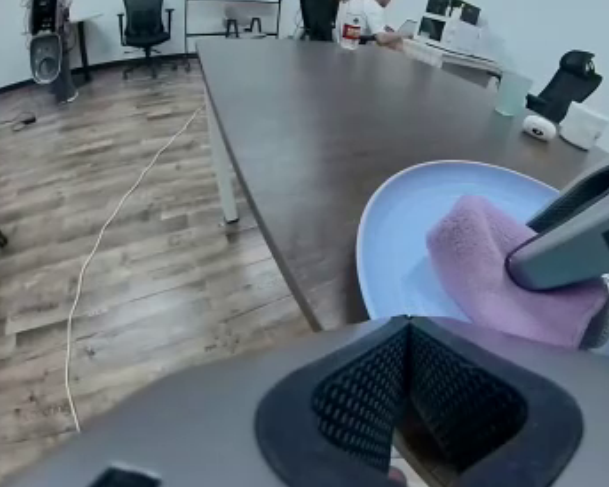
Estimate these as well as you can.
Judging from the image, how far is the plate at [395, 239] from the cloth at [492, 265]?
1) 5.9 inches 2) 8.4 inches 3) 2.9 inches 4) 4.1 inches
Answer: 3
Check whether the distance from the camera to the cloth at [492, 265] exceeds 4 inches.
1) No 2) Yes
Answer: 2
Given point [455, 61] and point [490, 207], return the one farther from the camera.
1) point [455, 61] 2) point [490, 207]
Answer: 1
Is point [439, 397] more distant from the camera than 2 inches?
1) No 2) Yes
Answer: 2
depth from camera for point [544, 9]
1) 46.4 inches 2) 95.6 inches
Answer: 1
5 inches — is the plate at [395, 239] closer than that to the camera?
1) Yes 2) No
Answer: 2
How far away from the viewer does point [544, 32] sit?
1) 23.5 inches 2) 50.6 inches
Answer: 2
